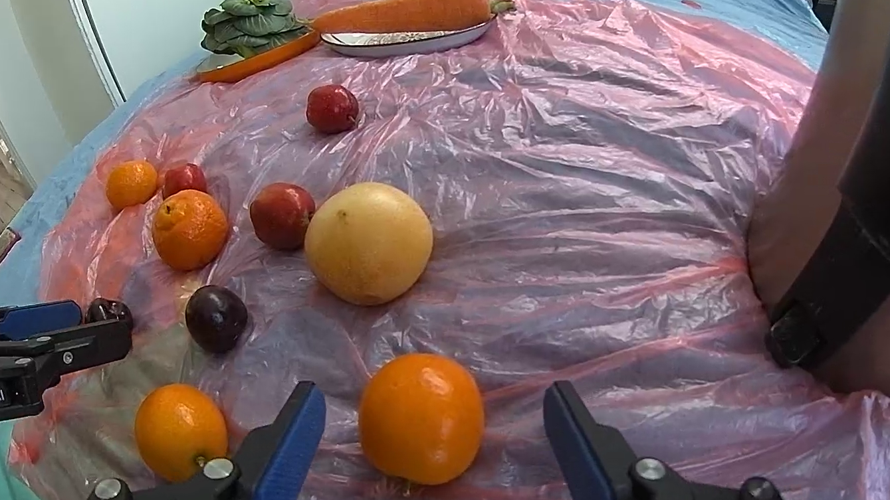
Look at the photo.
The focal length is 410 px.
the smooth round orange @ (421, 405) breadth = 3.7cm
